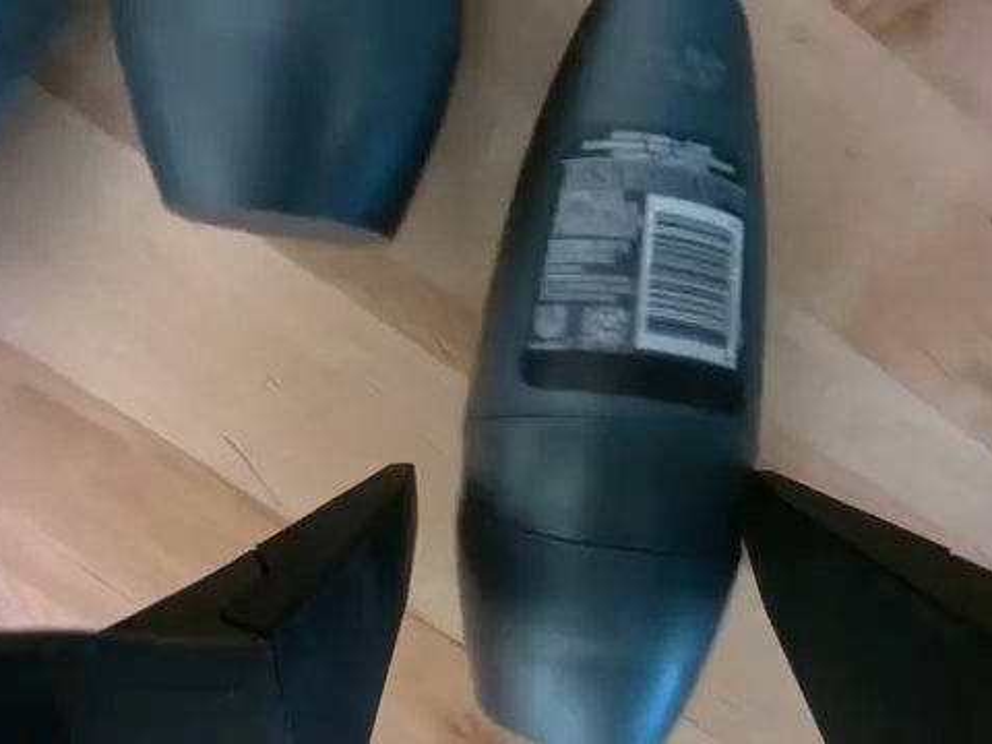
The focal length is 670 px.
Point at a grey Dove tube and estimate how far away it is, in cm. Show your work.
Position in the image: (618, 375)
Endpoints: (478, 361), (758, 379)
Apparent size = sqrt((758 - 478)**2 + (379 - 361)**2) = 281 px
Real size ~ 4.1 cm
Distance from the camera = focal length * real size / apparent size = 670 * 4.1 / 281 = 9.8 cm
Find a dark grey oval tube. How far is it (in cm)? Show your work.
Position in the image: (292, 89)
Endpoints: (139, 120), (441, 120)
Apparent size = 441 - 139 = 302 px
Real size ~ 3.8 cm
Distance from the camera = focal length * real size / apparent size = 670 * 3.8 / 302 = 8.4 cm
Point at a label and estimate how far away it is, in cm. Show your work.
Position in the image: (645, 244)
Endpoints: (634, 351), (655, 135)
Apparent size = sqrt((655 - 634)**2 + (351 - 135)**2) = 217 px
Real size ~ 3.1 cm
Distance from the camera = focal length * real size / apparent size = 670 * 3.1 / 217 = 9.6 cm
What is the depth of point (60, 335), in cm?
12.4
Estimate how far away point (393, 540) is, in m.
0.092
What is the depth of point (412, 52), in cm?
8.2
